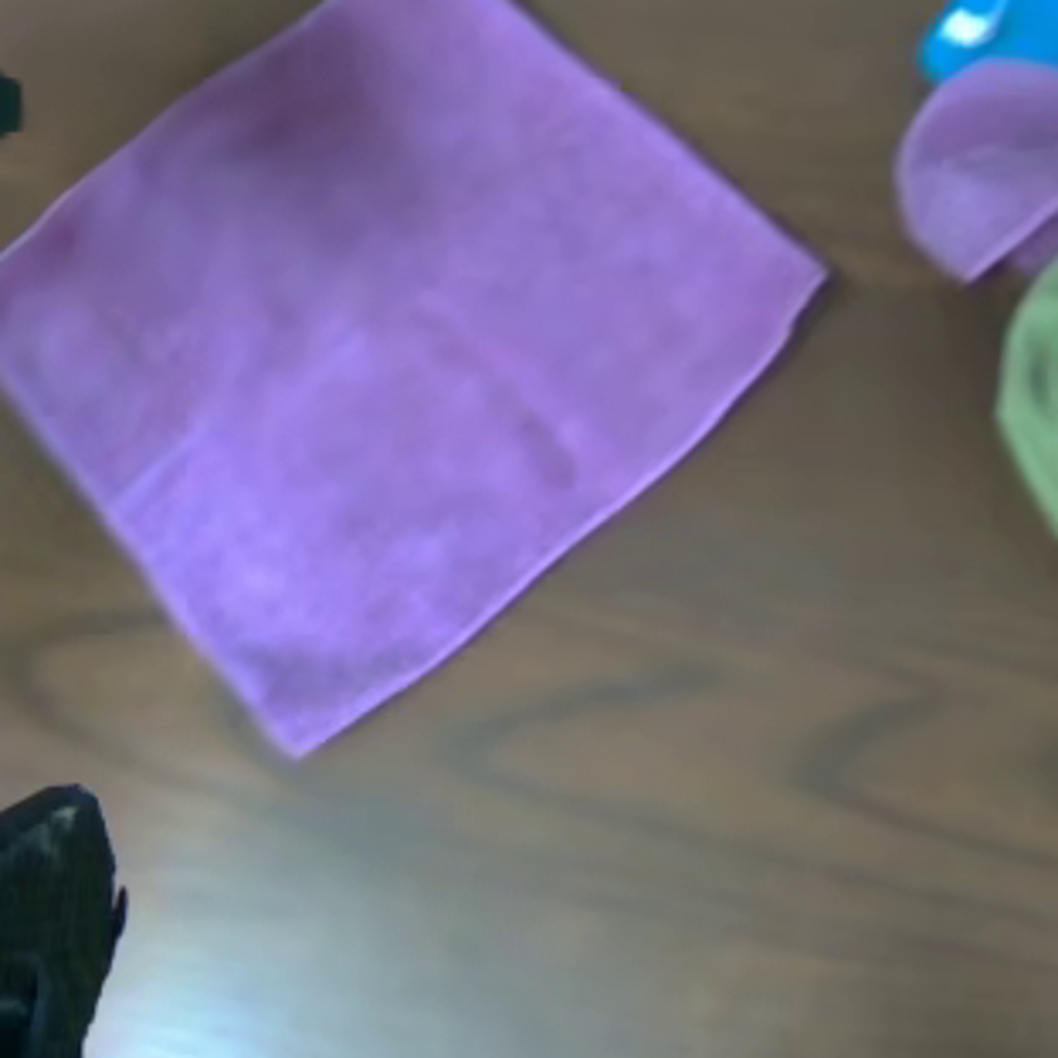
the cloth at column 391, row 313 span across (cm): 30.2
